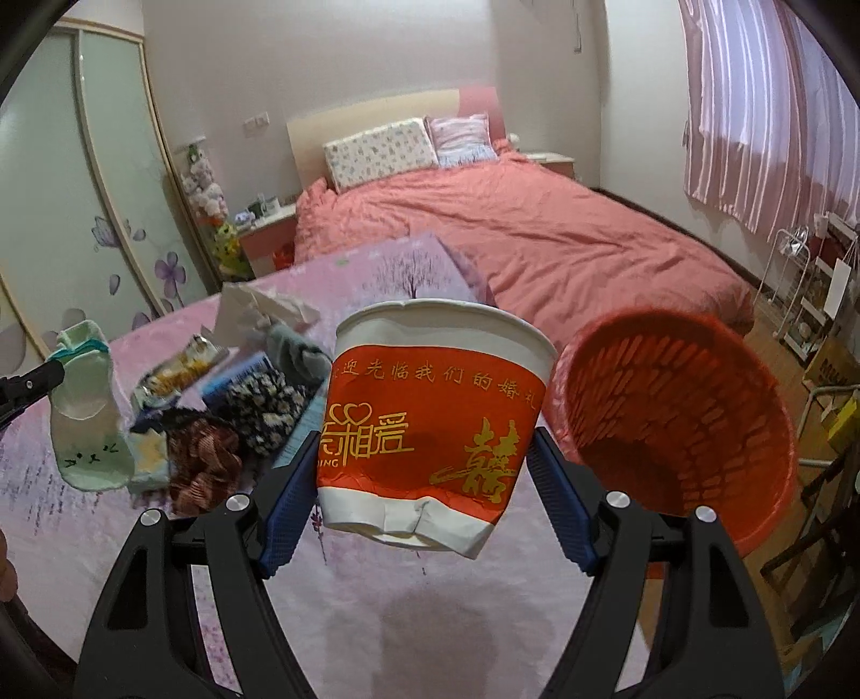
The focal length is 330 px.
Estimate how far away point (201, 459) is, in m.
0.178
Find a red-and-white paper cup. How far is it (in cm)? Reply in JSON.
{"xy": [430, 425], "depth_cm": 9.2}
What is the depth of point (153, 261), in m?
1.316
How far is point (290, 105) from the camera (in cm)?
158.7
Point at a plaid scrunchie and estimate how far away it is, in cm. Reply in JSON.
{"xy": [205, 463], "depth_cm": 19.3}
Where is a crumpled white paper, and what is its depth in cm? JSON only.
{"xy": [258, 312], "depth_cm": 30.9}
